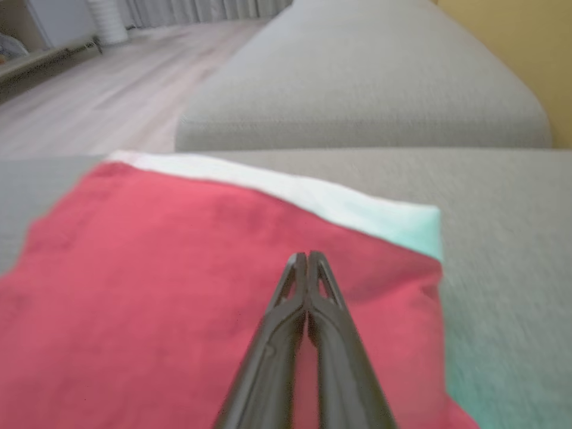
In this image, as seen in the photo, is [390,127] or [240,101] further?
[240,101]

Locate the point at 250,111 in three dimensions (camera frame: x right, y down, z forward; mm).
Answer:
(-49, -144, 431)

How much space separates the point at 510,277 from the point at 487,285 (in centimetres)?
1.4

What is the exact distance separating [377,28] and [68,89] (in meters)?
1.947

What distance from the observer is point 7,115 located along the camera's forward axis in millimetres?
1625

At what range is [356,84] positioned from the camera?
0.422 metres

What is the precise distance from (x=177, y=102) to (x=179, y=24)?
2.286 meters

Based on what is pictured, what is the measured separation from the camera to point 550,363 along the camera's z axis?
101 millimetres

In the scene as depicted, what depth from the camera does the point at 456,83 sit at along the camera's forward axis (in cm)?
41.0

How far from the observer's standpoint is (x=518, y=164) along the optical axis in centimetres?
22.0

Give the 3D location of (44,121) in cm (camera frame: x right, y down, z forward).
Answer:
(-116.2, -44.9, 148.7)

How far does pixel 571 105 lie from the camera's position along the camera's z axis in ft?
1.281

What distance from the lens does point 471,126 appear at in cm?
37.7

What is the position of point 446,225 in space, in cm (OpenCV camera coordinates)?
(9.4, 0.6, 16.6)

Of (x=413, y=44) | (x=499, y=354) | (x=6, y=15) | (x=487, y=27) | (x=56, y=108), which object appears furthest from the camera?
(x=6, y=15)

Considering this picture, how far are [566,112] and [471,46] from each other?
223mm

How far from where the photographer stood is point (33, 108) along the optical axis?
1655 millimetres

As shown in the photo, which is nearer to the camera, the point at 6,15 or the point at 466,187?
the point at 466,187

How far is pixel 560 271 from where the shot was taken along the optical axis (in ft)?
0.438

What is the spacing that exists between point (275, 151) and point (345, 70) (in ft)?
0.869

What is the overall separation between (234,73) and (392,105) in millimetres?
272

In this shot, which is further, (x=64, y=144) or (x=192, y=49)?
(x=192, y=49)

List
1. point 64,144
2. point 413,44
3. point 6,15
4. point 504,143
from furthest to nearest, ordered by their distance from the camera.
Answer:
point 6,15 → point 64,144 → point 413,44 → point 504,143
